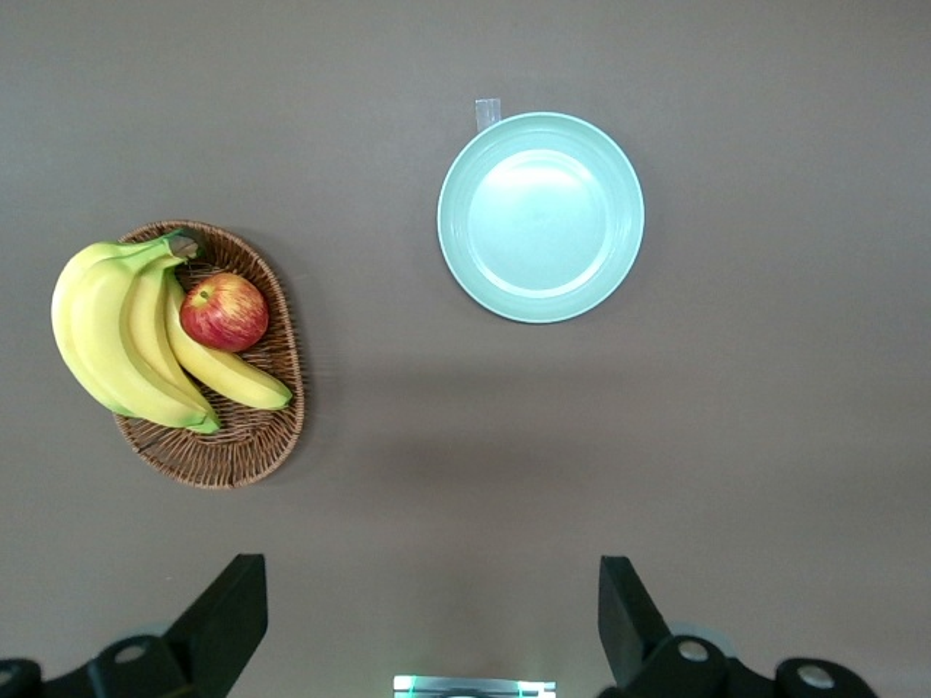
camera frame (x forward, y left, z up): where is the apple relative to the fingertip point, in centimeters?
(34.8, 21.3, 10.2)
Express the banana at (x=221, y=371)'s location in a fingertip-centered frame whose axes match the camera (x forward, y left, z up). Units: centimeters.
(38.1, 23.1, 4.6)
